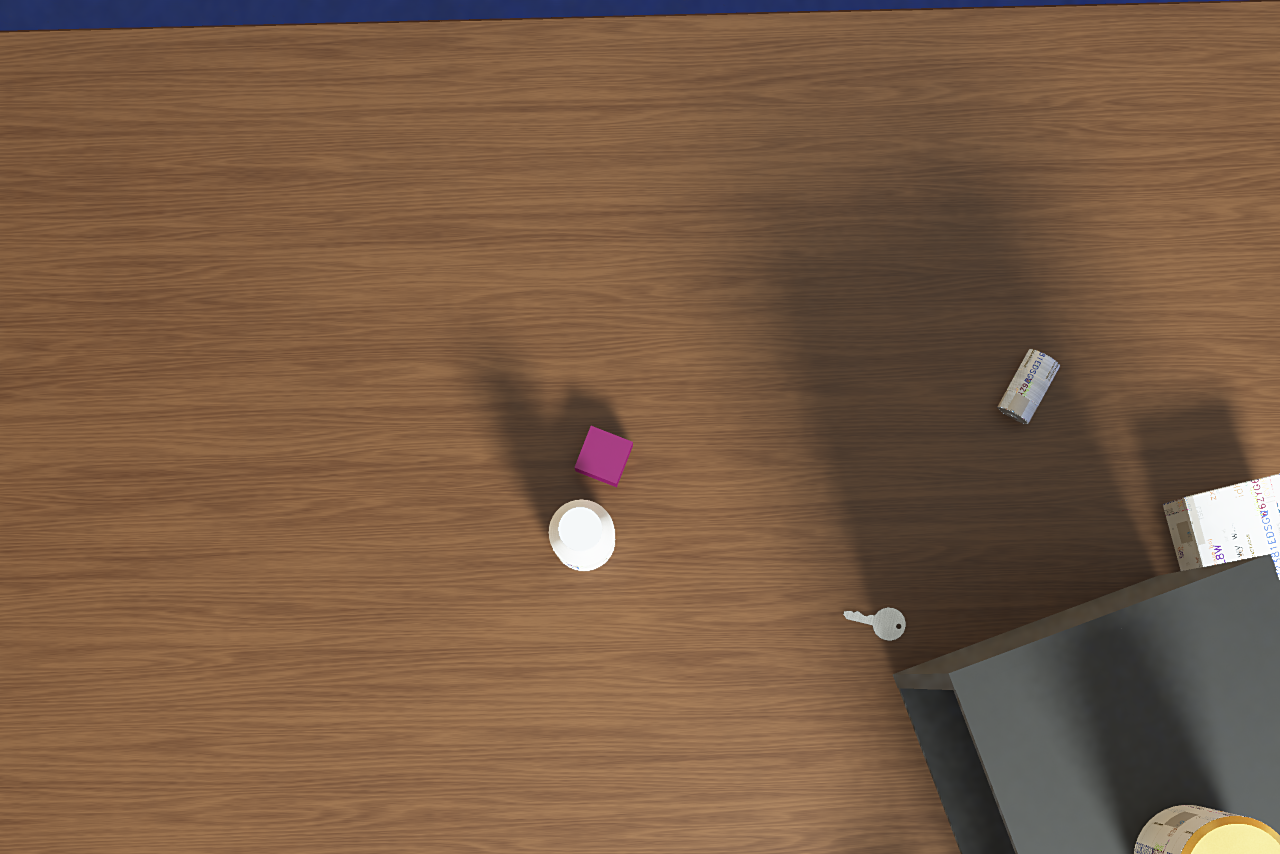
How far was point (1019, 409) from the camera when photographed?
1.722m

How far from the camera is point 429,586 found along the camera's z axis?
173.2 centimetres

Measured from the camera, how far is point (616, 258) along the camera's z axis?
1759mm

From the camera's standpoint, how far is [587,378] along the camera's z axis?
5.739 ft

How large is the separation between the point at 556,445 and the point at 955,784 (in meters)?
0.385

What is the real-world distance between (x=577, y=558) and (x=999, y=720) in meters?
0.355

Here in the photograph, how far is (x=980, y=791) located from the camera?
1707 mm

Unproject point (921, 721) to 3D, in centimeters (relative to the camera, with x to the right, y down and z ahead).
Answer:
(20.6, 21.6, 171.2)

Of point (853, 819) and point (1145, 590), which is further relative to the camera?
point (853, 819)

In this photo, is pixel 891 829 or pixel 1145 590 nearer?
pixel 1145 590

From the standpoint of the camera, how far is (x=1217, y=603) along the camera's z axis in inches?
56.07

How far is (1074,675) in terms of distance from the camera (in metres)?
1.419

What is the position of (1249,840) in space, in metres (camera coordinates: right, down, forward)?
(0.336, 0.228, 1.288)

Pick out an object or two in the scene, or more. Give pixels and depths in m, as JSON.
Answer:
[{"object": "battery", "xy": [1028, 386], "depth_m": 1.723}, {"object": "bottle", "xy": [582, 535], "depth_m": 1.614}]

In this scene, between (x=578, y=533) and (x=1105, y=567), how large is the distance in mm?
408

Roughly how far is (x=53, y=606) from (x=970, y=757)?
0.685m

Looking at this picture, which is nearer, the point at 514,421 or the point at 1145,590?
the point at 1145,590

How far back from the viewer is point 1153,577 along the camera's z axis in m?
1.732
